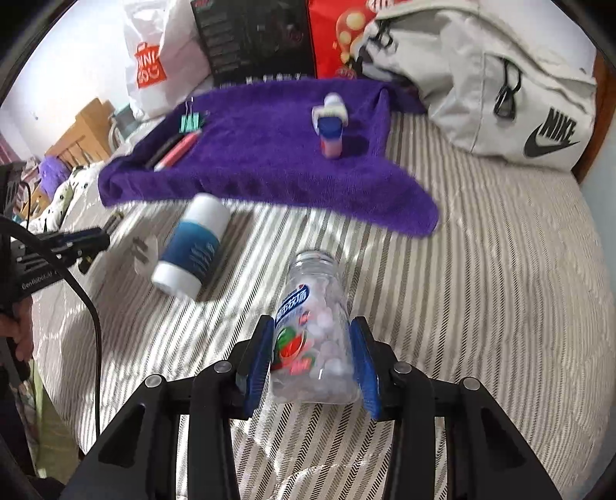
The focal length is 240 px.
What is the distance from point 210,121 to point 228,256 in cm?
25.3

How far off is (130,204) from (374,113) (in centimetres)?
32.1

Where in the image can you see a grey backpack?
[501,77]

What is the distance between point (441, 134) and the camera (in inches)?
8.88

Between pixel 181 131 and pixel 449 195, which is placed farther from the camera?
pixel 181 131

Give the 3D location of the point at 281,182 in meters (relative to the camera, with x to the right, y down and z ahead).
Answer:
(-0.022, -0.056, 0.159)

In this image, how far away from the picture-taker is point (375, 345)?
9.0 cm

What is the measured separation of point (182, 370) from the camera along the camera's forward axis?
0.432 feet

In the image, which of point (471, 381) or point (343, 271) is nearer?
point (471, 381)

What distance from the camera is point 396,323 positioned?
0.443 feet

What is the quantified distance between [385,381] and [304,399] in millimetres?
39

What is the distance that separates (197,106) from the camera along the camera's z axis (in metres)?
0.299

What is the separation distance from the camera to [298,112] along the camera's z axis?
25.9 centimetres

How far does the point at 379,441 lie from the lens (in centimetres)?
10.2

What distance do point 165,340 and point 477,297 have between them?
0.225 metres

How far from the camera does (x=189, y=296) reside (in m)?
0.140

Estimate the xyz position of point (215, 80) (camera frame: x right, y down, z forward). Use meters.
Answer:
(-0.195, -0.362, 0.339)

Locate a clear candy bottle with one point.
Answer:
(312,308)

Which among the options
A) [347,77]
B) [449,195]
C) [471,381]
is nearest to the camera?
[471,381]
